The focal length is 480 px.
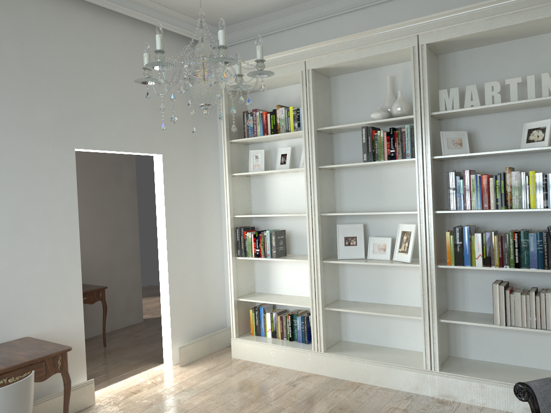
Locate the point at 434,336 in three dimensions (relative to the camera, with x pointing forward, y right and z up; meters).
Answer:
(3.56, 1.19, -0.97)

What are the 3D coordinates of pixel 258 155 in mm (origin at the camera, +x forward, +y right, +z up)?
(4693, -167, 505)

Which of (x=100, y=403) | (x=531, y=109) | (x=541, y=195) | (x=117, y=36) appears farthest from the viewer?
(x=117, y=36)

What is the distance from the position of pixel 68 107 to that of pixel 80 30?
651 mm

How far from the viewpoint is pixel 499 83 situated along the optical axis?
3.59m

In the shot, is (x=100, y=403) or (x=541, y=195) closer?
(x=541, y=195)

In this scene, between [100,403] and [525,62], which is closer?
[525,62]

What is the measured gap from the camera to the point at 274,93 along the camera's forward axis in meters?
4.73

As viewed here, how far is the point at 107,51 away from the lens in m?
4.02

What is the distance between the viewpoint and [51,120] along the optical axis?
11.8ft

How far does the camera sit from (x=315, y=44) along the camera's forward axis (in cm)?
396

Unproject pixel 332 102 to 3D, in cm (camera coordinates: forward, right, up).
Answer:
(438, 53, 96)

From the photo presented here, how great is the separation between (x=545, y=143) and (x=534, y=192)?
33cm

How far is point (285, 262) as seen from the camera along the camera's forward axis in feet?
15.5

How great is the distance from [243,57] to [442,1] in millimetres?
2015

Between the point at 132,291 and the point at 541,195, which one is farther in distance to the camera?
the point at 132,291

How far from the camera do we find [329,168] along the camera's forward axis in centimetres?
415

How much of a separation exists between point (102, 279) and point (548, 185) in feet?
15.8

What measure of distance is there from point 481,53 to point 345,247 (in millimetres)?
1875

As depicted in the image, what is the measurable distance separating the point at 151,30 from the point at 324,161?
6.59 ft

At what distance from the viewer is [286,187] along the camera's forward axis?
4.70 metres

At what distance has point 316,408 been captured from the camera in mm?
3469

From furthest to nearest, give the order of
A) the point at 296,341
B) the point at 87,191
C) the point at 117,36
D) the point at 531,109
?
the point at 87,191, the point at 296,341, the point at 117,36, the point at 531,109
